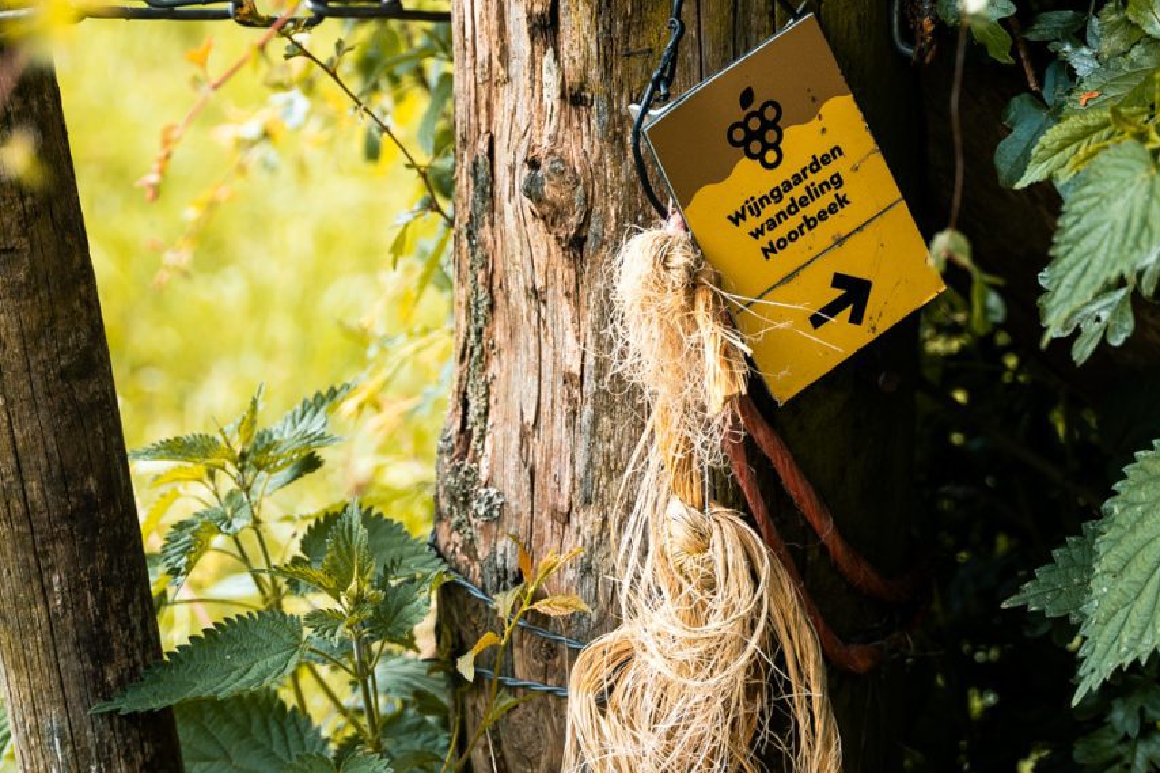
(1) Depth reading at the spot at pixel 522,482?
Solution: 38.2 inches
(2) Depth reading at the spot at pixel 705,239?
Solution: 35.4 inches
(3) Depth reading at the yellow sign at pixel 792,208?
Solution: 35.9 inches
(4) Depth reading at the spot at pixel 728,506?
Solution: 36.6 inches
(5) Depth reading at the spot at pixel 755,67?
Solution: 35.1 inches
(6) Length of the straight line joining the spot at pixel 522,482 and the yellow sign at pixel 792,208?
Solution: 6.4 inches
(7) How far is the spot at pixel 705,239 located from the spot at pixel 728,506?
Solution: 4.2 inches
